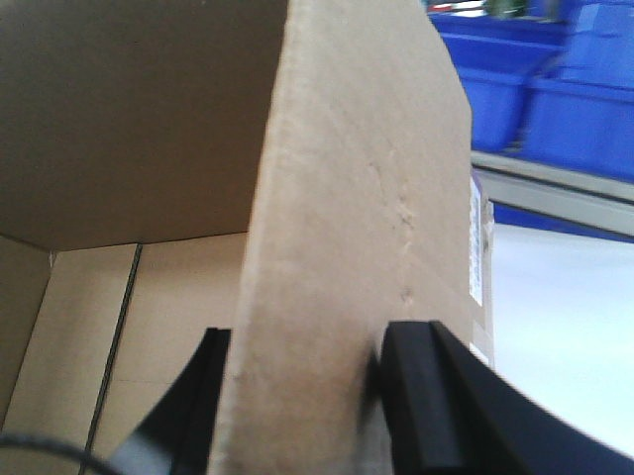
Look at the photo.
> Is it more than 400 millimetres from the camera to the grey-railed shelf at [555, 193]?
Yes.
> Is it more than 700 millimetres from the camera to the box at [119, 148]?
No.
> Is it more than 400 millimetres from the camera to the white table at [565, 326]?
Yes.
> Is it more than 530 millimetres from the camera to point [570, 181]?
Yes.
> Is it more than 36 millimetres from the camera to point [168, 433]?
Yes.
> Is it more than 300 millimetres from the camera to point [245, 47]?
No.
